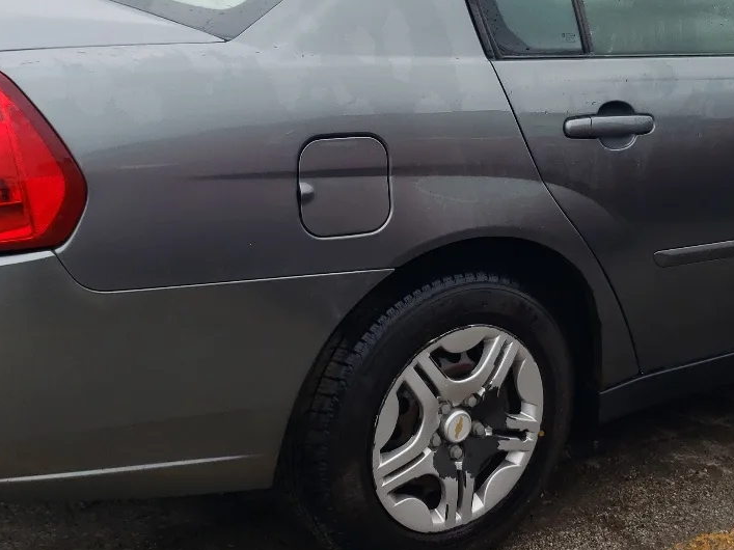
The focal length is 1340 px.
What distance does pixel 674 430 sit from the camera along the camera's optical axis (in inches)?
145

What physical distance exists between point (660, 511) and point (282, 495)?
1016 mm

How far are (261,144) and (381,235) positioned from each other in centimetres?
29

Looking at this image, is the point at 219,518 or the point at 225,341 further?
the point at 219,518

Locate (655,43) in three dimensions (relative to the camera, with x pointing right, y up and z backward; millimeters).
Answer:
(660, 531, -2999)

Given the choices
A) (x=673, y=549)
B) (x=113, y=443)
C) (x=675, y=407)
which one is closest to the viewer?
(x=113, y=443)

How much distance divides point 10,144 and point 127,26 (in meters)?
0.41

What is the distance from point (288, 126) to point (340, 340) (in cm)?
43

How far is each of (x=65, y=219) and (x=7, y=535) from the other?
3.55ft

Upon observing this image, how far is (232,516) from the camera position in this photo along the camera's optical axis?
317cm

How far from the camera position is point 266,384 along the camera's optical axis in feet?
8.27

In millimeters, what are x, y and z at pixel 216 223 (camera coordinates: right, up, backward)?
(-261, 91, -2373)

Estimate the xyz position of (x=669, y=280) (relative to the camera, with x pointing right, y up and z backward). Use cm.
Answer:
(69, -1, -302)

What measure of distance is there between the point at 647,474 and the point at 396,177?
129cm

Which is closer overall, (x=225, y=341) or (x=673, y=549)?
(x=225, y=341)

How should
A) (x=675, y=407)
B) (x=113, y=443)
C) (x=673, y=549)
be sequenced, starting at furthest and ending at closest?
1. (x=675, y=407)
2. (x=673, y=549)
3. (x=113, y=443)

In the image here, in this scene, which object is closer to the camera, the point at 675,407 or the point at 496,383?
the point at 496,383

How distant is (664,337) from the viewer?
10.2ft

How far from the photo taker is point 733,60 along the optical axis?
309cm

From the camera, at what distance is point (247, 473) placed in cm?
260

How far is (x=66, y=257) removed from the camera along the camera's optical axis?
2.28 metres

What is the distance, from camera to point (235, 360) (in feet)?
8.12

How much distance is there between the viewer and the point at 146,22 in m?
2.60
